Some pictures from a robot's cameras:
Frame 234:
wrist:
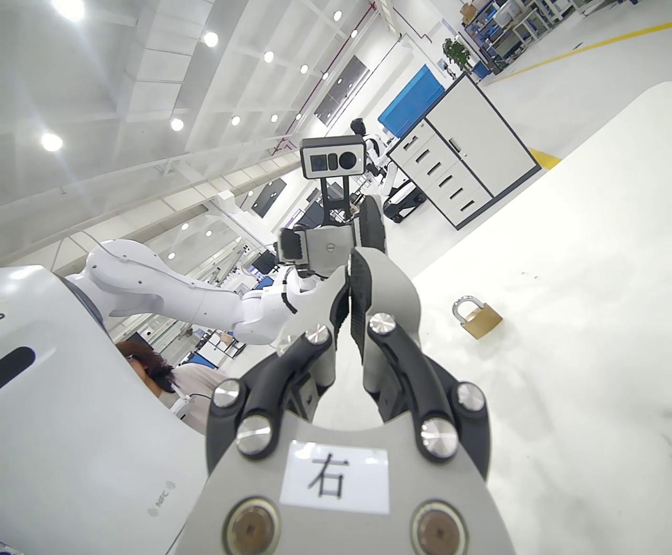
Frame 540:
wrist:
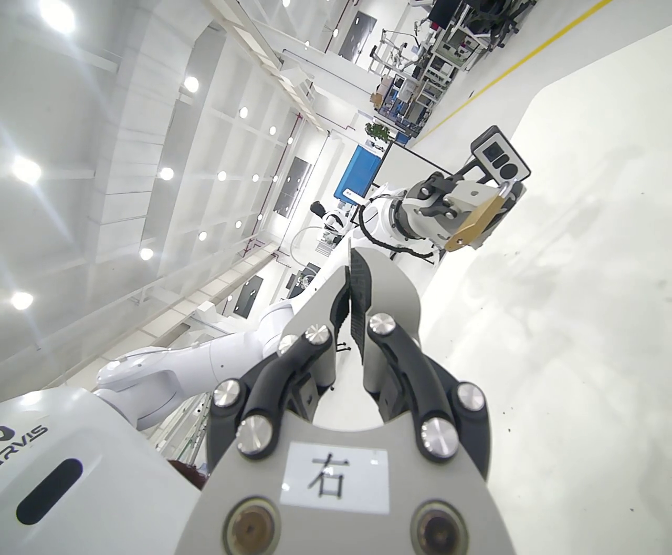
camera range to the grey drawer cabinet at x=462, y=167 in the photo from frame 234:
1.81 m
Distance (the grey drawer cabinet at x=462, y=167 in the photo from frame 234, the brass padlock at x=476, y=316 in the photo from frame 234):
1.81 m
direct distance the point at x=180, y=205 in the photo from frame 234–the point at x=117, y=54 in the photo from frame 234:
2.32 m
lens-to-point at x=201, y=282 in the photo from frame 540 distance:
5.53 m
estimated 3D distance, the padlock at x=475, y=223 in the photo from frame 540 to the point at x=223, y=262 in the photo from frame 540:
6.42 m
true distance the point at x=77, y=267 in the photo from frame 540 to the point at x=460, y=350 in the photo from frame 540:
4.25 m
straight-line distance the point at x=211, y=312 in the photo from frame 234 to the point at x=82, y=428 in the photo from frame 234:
0.26 m
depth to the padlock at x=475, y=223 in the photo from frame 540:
0.18 m
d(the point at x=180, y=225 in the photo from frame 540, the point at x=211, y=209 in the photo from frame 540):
0.79 m
